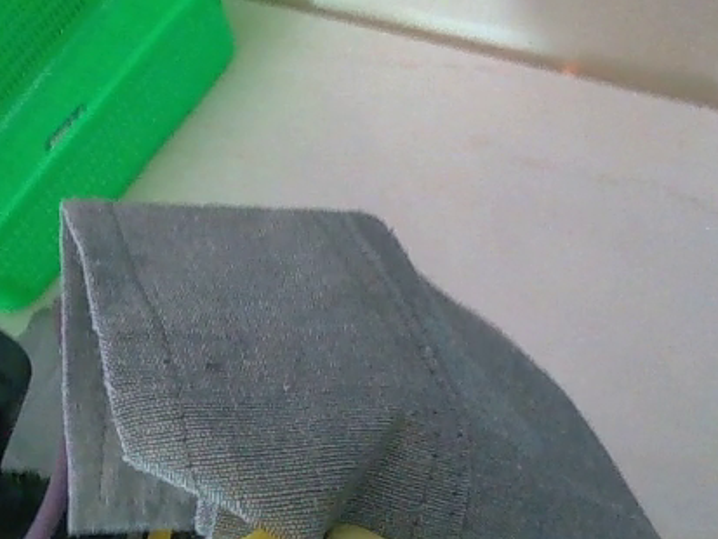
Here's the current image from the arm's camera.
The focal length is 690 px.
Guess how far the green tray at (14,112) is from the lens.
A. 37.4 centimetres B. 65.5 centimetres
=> B.
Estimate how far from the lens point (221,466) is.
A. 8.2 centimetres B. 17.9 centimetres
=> A.
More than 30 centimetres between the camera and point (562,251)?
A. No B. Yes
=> B.
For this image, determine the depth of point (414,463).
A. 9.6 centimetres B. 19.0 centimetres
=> A.
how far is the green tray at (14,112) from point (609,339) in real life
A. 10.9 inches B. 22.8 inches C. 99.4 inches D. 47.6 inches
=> B.
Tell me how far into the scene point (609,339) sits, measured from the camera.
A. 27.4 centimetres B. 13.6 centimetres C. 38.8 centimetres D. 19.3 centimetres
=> C.
